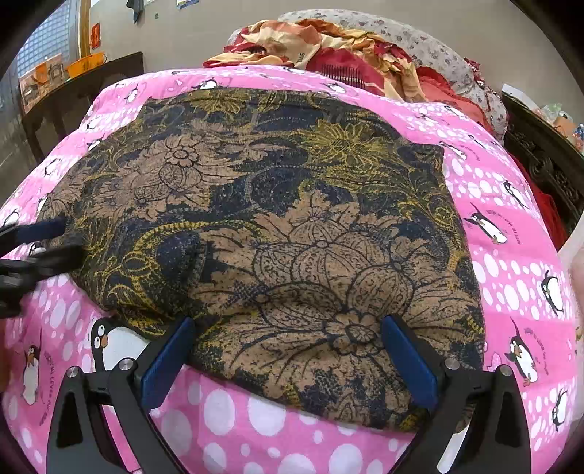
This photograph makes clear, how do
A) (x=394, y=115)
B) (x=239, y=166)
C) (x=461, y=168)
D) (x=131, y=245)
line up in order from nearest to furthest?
(x=131, y=245), (x=239, y=166), (x=461, y=168), (x=394, y=115)

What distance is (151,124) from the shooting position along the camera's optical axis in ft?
0.760

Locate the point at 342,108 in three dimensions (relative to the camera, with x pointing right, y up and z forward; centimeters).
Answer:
(6.2, 16.5, 21.6)

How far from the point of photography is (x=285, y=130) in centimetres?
20.1

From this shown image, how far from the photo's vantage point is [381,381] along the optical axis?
0.283 ft

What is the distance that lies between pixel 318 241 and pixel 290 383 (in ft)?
0.253

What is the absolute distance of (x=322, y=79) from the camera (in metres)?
0.354

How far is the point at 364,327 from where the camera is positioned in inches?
4.08

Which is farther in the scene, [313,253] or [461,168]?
[461,168]

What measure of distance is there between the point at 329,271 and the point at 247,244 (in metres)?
0.047

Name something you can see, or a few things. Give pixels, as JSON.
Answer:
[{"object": "pink penguin-print bedsheet", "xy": [511, 233]}]

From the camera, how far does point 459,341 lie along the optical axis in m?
0.088

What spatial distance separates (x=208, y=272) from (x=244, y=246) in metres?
0.024

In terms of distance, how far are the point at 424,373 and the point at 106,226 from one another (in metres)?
0.211

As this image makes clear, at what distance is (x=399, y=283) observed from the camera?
0.111 m

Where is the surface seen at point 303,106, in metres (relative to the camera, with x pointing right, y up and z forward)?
(0.017, 0.167, 0.219)

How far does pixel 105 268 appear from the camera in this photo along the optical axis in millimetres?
104

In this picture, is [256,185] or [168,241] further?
[256,185]
